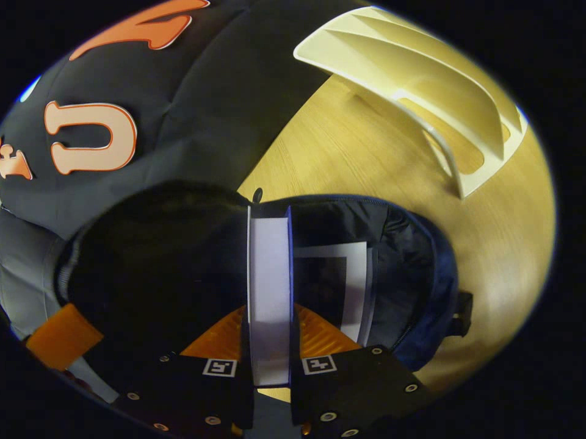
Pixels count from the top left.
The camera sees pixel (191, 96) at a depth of 11.6 in.
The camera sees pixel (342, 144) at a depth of 12.4 in.
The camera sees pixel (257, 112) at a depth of 16.0 in.
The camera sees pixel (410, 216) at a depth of 6.5 in.
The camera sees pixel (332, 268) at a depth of 8.6 in.
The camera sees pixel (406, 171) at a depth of 8.5 in.
